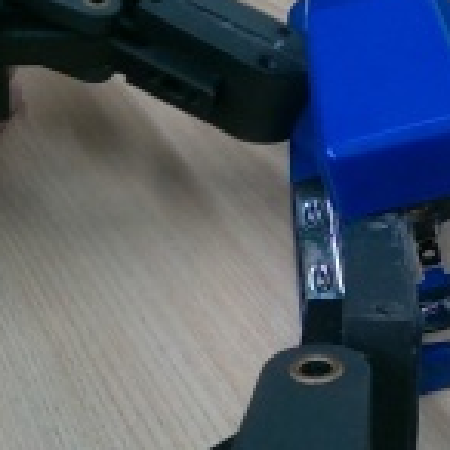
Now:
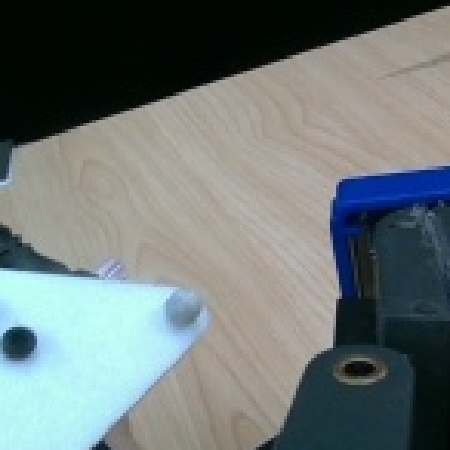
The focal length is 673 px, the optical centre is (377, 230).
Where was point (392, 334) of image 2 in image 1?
on the gripper
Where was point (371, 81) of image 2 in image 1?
out of view
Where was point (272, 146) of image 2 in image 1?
out of view
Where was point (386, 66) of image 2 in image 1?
out of view
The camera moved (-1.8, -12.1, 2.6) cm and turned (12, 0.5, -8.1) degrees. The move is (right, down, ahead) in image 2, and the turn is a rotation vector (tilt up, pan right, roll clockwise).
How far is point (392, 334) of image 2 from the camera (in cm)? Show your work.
Same point in image 1: it moves with the camera, so can't triangulate
Depth by eye ≈ 7.9 cm
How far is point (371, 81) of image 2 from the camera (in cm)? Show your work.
Same point in image 1: out of view, so can't triangulate
Depth by eye ≈ 43.8 cm
